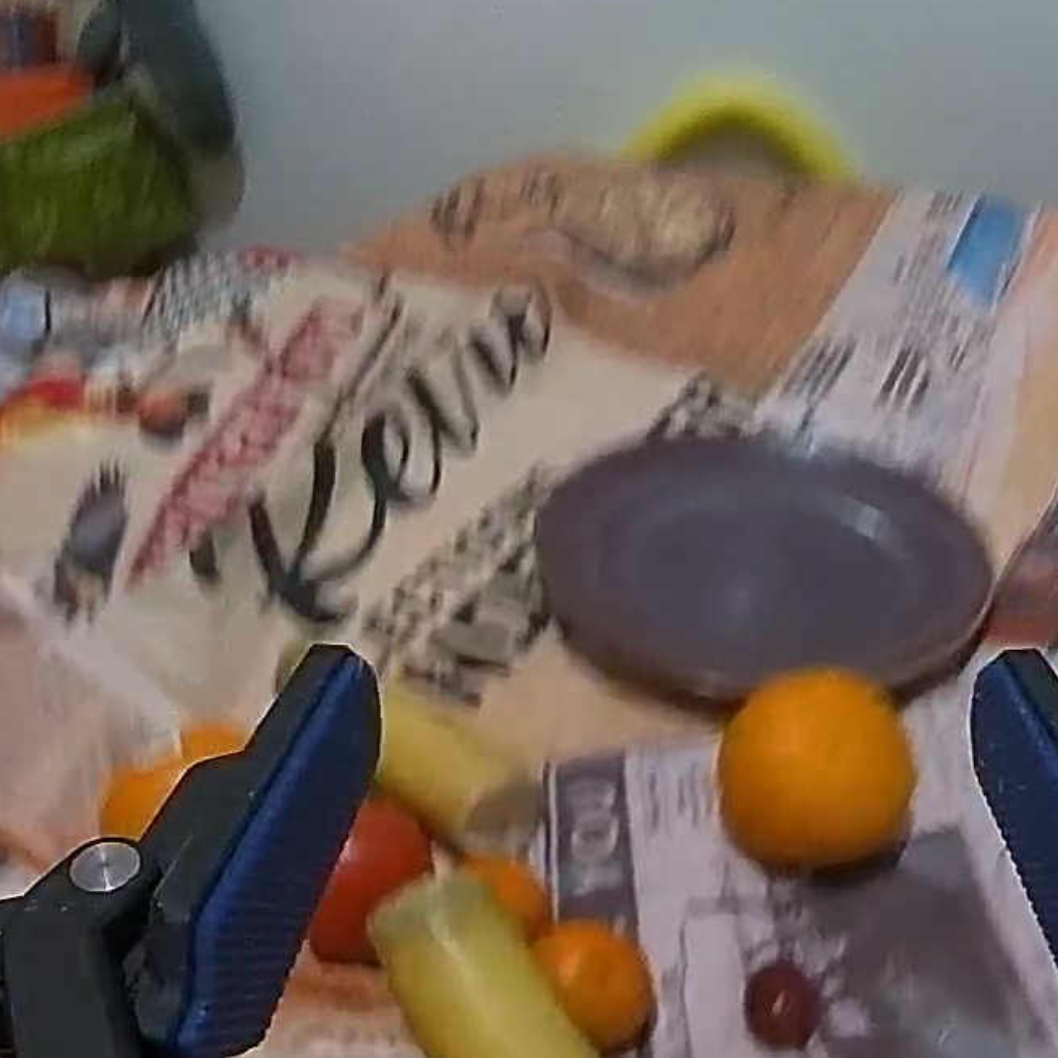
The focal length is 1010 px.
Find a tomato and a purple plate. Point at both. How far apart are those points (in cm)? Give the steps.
Tomato: at (388, 846), depth ≈ 25.9 cm
Purple plate: at (702, 569), depth ≈ 42.5 cm
Difference across the image ≈ 11.0 cm
Depth difference = 42.5 − 25.9 = 16.6 cm
Distance = √(difference across the image² + depth difference²) = √(11.0² + 16.6²) = 19.9 cm
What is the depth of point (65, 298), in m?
0.751
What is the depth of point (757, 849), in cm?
29.2
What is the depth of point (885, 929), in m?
0.273
